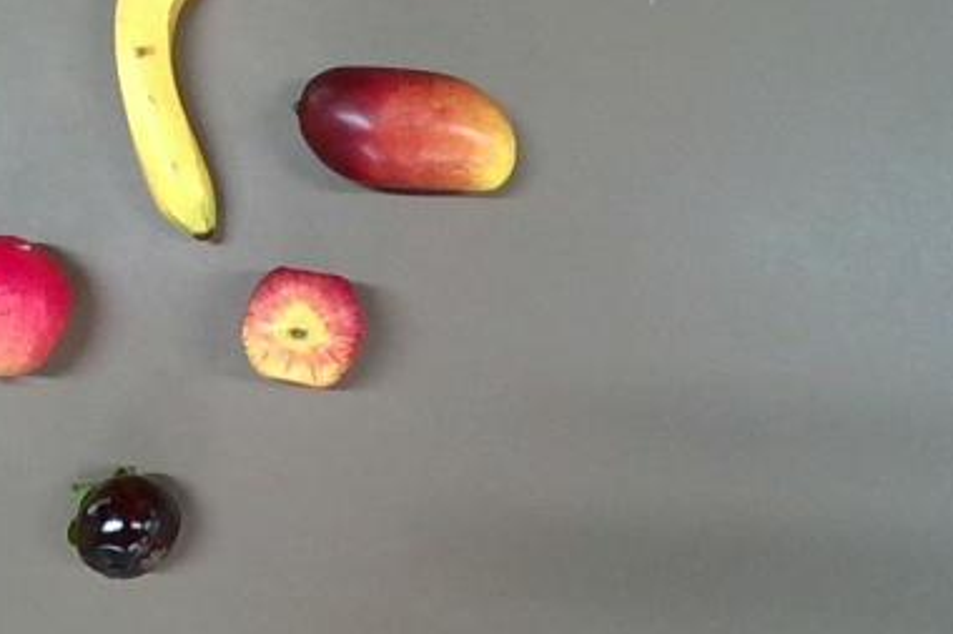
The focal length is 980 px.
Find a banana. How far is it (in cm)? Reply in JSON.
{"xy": [161, 56], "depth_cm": 53.9}
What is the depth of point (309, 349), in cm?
51.9
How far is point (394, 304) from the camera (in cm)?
57.8
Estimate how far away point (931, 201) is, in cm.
55.6
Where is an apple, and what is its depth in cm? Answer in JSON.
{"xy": [304, 327], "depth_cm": 51.9}
